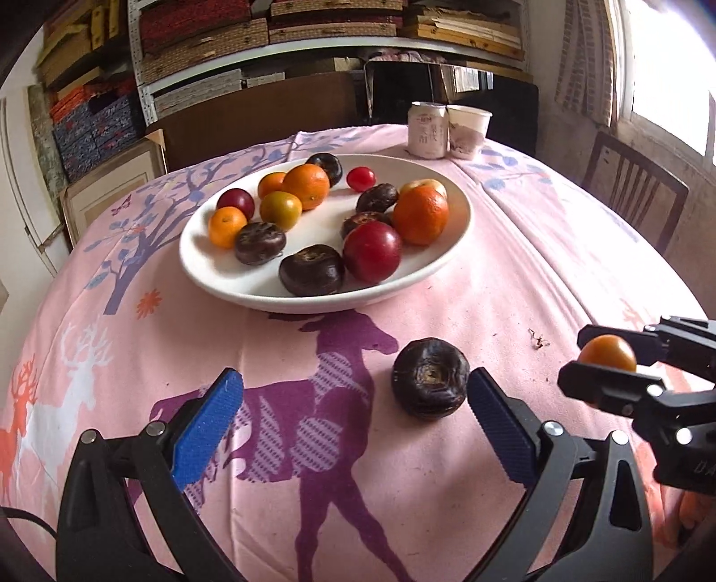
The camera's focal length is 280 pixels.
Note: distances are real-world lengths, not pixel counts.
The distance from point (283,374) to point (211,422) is 73 mm.
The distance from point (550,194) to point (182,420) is 417 mm.
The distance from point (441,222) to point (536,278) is 94 mm.
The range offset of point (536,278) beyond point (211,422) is 111 mm.
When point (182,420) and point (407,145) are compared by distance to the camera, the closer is point (182,420).
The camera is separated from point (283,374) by 152 mm.
